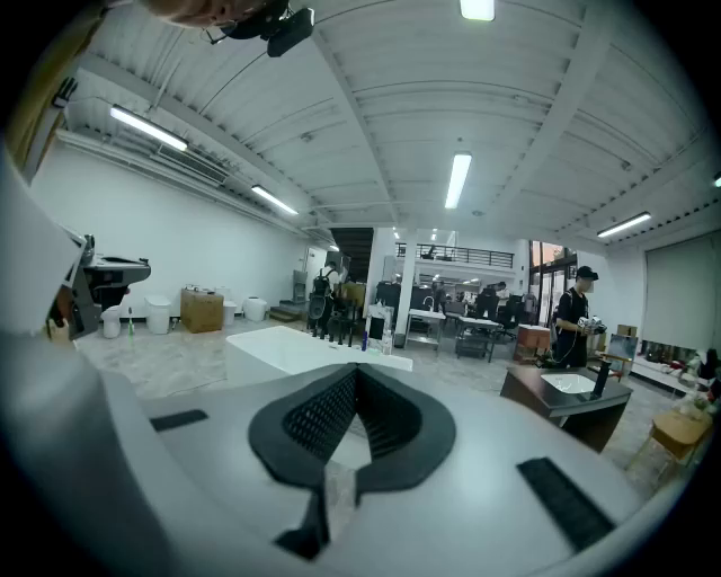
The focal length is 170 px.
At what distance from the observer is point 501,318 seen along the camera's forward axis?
3257 millimetres

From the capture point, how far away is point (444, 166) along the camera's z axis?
182.1 cm

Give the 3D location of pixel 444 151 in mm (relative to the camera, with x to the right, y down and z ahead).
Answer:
(983, -1506, 1580)

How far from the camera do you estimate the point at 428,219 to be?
3.386 meters

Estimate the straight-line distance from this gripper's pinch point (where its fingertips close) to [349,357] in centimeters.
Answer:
147.0

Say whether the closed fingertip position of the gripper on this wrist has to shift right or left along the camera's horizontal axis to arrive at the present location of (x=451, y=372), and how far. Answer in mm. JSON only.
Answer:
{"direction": "right", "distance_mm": 1391}

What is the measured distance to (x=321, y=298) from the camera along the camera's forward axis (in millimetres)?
3189

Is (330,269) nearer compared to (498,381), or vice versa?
(498,381)

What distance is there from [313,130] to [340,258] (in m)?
2.920

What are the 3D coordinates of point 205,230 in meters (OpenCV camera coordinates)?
(-3.124, -1.023, 2.675)

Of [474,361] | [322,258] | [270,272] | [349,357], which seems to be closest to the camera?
[349,357]

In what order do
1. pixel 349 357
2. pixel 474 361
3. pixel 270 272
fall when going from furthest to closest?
pixel 270 272 → pixel 474 361 → pixel 349 357

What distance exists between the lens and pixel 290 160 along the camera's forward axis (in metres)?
2.143

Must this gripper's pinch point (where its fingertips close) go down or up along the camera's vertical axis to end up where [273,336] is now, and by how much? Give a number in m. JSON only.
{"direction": "down", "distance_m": 0.521}

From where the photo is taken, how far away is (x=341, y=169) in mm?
2297

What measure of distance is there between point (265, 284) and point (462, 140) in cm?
490.3

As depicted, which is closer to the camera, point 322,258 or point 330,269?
point 330,269

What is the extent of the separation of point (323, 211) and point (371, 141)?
2292 millimetres

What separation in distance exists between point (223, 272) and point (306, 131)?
10.644 feet

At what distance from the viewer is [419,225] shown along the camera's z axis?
3.444 metres

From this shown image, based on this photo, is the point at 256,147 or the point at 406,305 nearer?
the point at 256,147

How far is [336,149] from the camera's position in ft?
6.136

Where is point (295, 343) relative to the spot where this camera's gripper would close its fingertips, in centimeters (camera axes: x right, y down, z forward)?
(-64.8, 58.2, 151.4)

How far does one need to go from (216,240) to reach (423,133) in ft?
13.279

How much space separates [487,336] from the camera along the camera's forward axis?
114.22 inches

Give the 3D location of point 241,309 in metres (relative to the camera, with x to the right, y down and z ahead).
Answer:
(-2.881, 0.693, 3.642)

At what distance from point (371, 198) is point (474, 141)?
2.026m
